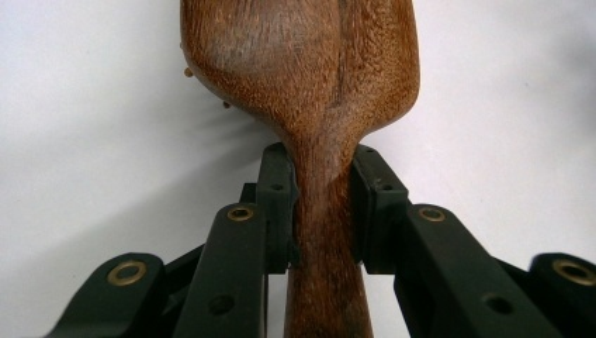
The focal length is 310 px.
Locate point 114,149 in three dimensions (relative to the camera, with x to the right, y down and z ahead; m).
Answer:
(-0.072, -0.008, 0.119)

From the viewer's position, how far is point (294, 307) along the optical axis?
7.3 cm

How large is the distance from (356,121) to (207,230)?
7.7cm

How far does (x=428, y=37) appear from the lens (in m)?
0.204

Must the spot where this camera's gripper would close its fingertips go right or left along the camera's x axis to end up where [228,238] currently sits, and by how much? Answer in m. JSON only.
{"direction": "left", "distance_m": 0.024}

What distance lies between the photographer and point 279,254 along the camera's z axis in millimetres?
73

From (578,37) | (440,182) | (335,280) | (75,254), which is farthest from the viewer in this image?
(578,37)

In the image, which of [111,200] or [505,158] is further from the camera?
[505,158]

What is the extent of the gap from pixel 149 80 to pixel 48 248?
2.92 inches

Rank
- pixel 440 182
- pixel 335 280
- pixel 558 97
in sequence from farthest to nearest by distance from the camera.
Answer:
pixel 558 97
pixel 440 182
pixel 335 280

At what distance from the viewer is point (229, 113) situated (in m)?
0.140

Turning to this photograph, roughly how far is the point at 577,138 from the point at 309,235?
0.261 metres

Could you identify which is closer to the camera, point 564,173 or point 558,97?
point 564,173

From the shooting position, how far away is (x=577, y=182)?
213mm

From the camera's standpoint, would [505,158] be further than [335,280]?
Yes

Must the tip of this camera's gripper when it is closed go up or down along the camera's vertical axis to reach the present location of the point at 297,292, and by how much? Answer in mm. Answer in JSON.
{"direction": "down", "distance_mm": 27}

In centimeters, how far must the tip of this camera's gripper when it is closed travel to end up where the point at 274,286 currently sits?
4.6

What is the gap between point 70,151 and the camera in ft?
0.374

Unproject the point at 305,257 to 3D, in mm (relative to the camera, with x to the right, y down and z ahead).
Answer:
(2, 21, 74)

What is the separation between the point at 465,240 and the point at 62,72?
151 millimetres

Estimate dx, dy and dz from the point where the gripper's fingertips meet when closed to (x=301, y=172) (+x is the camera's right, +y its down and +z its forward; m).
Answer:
(-0.009, -0.001, -0.035)

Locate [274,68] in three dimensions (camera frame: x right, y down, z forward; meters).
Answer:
(-0.006, -0.025, 0.075)

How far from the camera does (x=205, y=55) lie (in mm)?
74

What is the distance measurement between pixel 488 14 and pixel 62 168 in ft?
0.958

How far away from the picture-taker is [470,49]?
0.215 metres

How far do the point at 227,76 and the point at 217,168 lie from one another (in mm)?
63

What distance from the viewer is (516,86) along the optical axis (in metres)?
0.221
